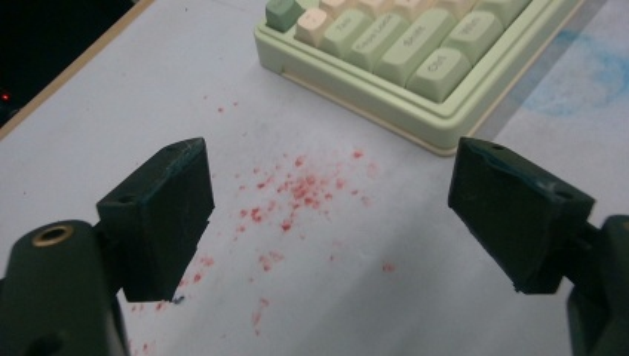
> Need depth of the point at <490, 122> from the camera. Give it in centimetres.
~14.4 cm
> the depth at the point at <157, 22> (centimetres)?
~32.9 cm
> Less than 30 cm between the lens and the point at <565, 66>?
Yes
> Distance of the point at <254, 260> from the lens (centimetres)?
~15.5 cm
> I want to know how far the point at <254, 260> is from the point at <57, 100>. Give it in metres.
~0.319 m
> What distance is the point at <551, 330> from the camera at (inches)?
~4.1 in
